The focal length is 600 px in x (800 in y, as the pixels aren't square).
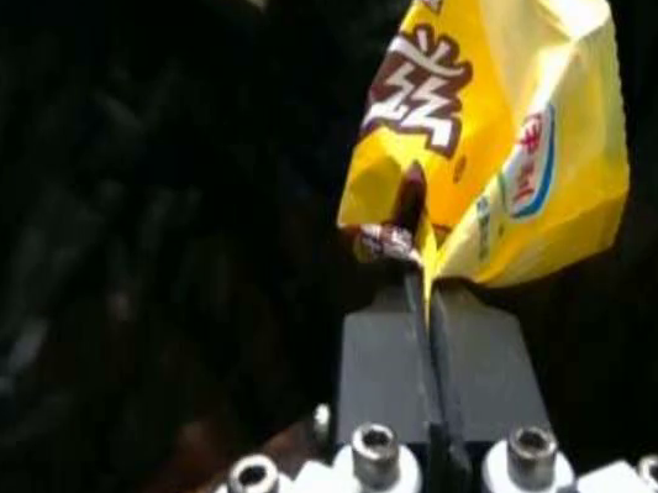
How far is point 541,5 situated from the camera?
13.9 centimetres

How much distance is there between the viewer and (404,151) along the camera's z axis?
0.15 metres

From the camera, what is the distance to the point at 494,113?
0.14 meters

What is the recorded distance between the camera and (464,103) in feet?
0.48

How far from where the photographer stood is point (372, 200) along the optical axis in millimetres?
152

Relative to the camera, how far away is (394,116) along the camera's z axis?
0.15 metres

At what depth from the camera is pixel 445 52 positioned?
151 mm

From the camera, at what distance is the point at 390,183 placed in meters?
0.15
